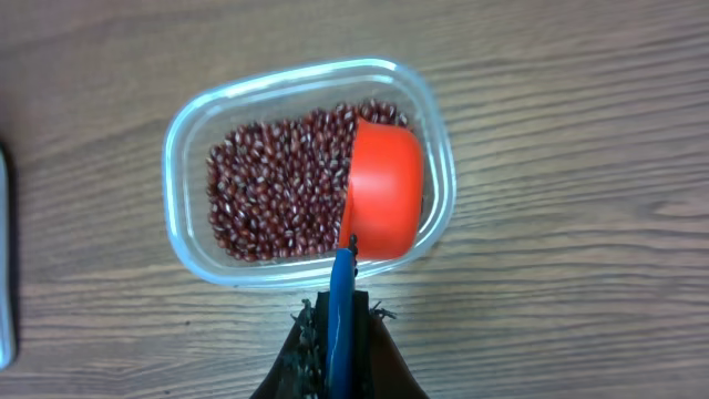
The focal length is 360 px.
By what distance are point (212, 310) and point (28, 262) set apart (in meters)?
0.166

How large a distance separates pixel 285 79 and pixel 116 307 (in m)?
0.221

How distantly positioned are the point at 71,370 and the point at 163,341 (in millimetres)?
78

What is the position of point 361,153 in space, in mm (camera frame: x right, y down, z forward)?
(4, -17, 139)

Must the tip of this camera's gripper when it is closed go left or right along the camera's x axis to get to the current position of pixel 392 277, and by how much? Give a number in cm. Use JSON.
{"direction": "right", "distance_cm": 2.9}

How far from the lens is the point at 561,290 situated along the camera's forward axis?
23.6cm

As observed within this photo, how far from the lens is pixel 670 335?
0.225 metres

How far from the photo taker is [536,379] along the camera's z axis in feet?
0.759

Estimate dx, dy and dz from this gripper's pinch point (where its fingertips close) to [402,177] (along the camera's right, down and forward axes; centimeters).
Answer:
(1.9, -4.2, 4.1)

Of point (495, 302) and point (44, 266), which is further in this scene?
point (44, 266)

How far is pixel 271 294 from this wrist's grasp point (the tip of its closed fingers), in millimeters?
180

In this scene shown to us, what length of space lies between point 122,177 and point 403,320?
24.8cm

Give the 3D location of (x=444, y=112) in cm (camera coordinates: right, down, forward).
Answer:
(6.8, -6.2, 26.3)

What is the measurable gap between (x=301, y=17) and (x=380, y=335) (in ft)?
0.924

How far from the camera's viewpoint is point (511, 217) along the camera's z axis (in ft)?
0.810

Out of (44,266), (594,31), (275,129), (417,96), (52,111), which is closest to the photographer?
(417,96)

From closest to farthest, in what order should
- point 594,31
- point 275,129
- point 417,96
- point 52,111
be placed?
point 417,96 → point 275,129 → point 594,31 → point 52,111

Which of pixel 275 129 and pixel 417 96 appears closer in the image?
pixel 417 96

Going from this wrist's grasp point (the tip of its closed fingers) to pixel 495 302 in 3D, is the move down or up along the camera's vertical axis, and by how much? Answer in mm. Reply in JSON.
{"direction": "down", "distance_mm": 35}

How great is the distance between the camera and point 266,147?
0.230 meters

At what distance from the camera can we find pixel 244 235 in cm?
22.8

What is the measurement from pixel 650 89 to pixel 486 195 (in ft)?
0.442

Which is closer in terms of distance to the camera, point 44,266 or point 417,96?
point 417,96

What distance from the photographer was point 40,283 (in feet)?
0.942

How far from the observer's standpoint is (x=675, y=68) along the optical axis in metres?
0.247

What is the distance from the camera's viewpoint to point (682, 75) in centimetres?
24.5

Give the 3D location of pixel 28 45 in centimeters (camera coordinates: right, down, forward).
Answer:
(-29.1, -13.7, 32.2)
